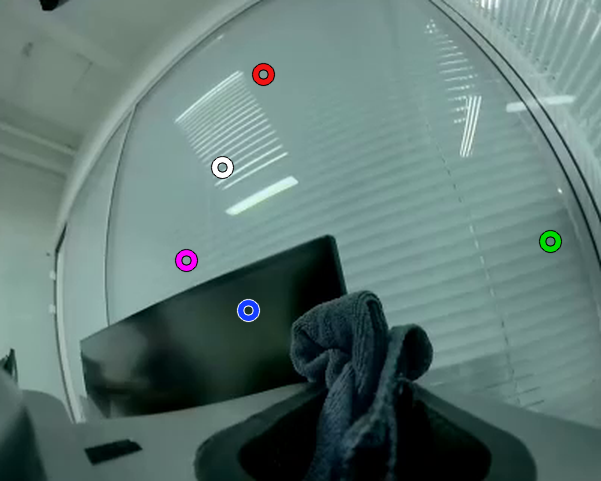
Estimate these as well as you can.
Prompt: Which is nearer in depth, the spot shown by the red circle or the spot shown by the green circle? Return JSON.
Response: {"answer": "spot shown by the green circle"}

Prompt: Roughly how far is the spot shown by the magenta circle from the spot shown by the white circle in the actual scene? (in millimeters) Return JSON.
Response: {"answer_mm": 223}

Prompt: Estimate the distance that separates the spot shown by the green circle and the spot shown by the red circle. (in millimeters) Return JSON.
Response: {"answer_mm": 709}

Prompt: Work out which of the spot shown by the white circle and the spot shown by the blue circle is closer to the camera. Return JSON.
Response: {"answer": "spot shown by the blue circle"}

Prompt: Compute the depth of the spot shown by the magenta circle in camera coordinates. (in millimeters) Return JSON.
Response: {"answer_mm": 524}

